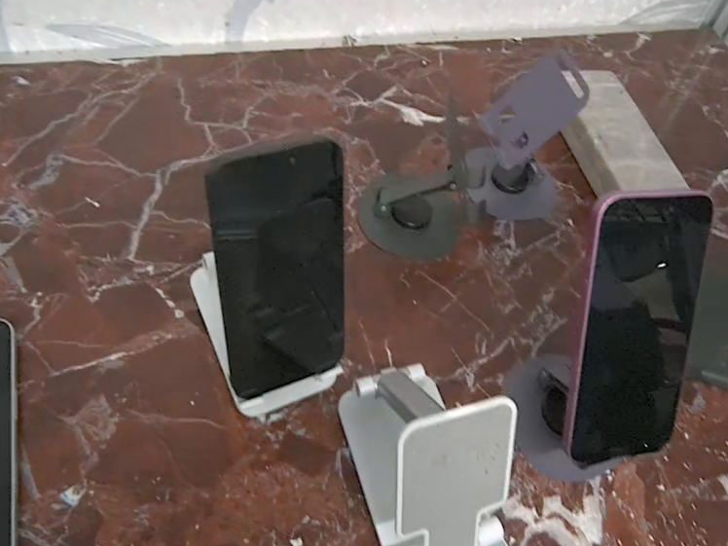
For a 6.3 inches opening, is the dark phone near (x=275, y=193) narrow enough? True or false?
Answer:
true
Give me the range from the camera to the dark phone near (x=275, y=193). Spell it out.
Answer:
thirteen inches
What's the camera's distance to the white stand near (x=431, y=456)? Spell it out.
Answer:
thirteen inches
